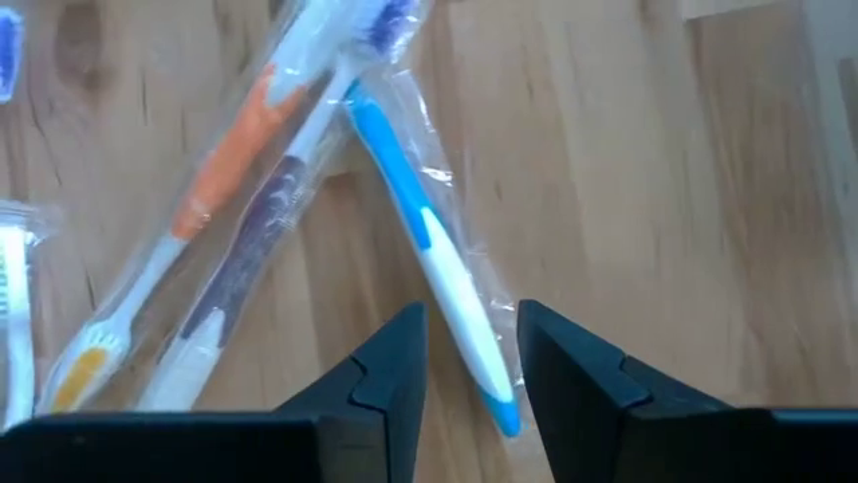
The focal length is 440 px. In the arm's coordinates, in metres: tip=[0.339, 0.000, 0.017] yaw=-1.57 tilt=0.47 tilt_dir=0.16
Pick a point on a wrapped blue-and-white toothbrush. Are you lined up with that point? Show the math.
Wrapped blue-and-white toothbrush: pixel (432, 255)
Where the gripper would land: (478, 311)
Error right in the image ≈ -0.013 m
Error up in the image ≈ 0.016 m
Image right, in the arm's axes = (cos(yaw), sin(yaw)) = (cos(-1.57), sin(-1.57)) = (0.001, -1.000)
Image up, in the arm's axes = (-sin(yaw), cos(yaw)) = (1.000, 0.001)
Move = error right × image right + error up × image up = -0.013 × (0.001, -1.000) + 0.016 × (1.000, 0.001) = (0.016, 0.013) m
Goal = tip + move = (0.339, 0.000) + (0.016, 0.013) = (0.355, 0.013) m
Length of the move = √(0.016² + 0.013²) = 0.021 m
Lined up (within 0.02 m)? 0.021 ≥ 0.02, so no
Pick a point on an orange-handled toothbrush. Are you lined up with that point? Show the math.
Orange-handled toothbrush: pixel (201, 213)
Where the gripper would land: (478, 311)
Error right in the image ≈ -0.085 m
Error up in the image ≈ 0.028 m
Image right, in the arm's axes = (cos(yaw), sin(yaw)) = (cos(-1.57), sin(-1.57)) = (0.001, -1.000)
Image up, in the arm's axes = (-sin(yaw), cos(yaw)) = (1.000, 0.001)
Move = error right × image right + error up × image up = -0.085 × (0.001, -1.000) + 0.028 × (1.000, 0.001) = (0.028, 0.085) m
Goal = tip + move = (0.339, 0.000) + (0.028, 0.085) = (0.367, 0.085) m
Length of the move = √(0.028² + 0.085²) = 0.089 m
Lined up (within 0.02 m)? 0.089 ≥ 0.02, so no
